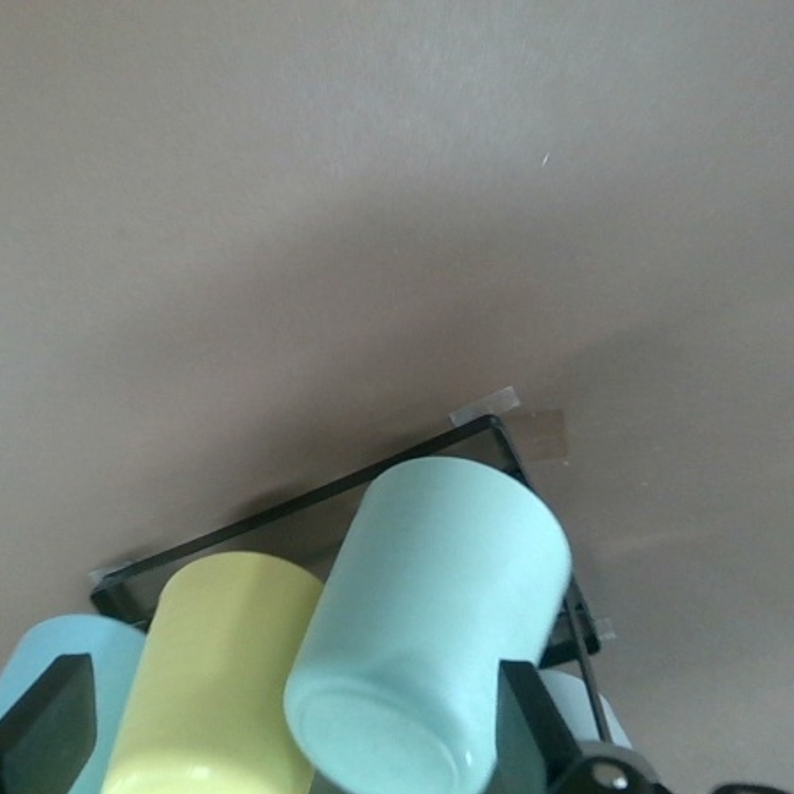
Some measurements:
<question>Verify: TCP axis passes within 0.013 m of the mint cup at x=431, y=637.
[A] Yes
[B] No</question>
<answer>[B]</answer>
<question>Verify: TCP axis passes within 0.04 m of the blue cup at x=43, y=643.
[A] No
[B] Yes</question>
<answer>[A]</answer>
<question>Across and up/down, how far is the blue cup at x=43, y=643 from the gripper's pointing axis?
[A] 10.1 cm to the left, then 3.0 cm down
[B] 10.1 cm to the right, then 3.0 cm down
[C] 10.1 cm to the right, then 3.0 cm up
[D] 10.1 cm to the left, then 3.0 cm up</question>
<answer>[A]</answer>
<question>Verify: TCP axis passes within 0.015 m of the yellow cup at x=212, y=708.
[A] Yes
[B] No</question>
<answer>[B]</answer>
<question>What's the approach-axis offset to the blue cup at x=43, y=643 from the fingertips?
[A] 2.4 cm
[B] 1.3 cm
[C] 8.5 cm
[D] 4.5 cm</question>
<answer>[C]</answer>
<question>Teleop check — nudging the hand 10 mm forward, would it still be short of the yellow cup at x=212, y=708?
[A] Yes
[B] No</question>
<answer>[A]</answer>
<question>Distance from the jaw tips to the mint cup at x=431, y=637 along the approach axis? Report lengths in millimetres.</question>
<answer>12 mm.</answer>
